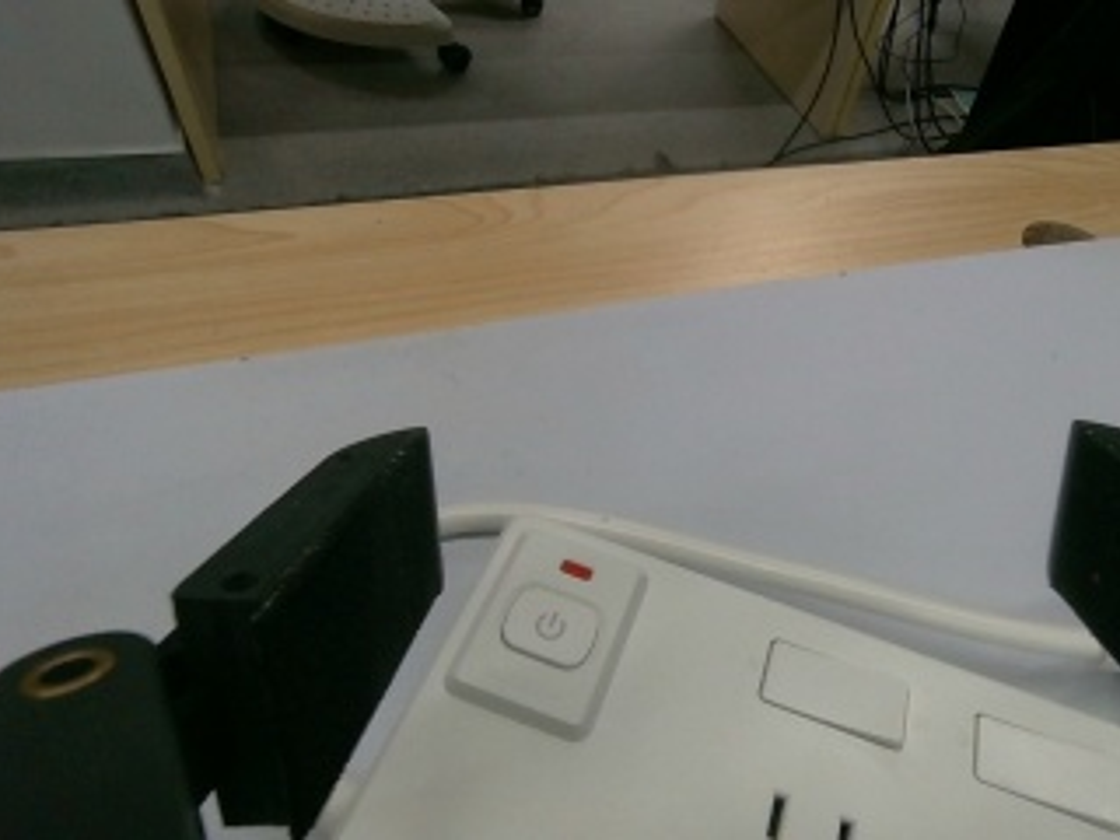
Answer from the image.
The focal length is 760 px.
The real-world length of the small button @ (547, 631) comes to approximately 0.7 inches.
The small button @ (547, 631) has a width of 0.5 inches.
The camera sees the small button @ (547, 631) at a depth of 5.9 inches.
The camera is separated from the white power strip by 5.8 inches.
